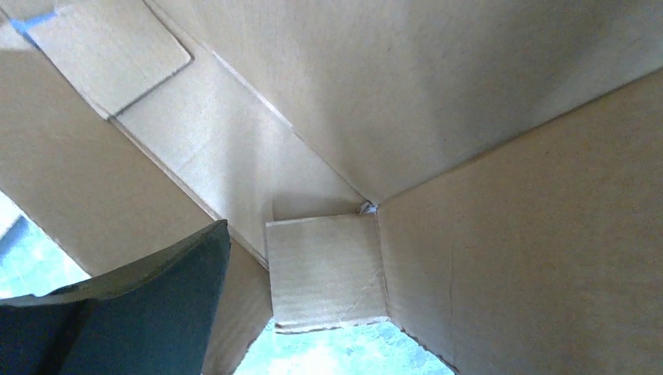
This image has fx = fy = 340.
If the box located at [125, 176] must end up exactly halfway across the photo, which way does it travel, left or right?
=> right
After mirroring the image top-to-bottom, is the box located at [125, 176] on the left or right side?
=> left
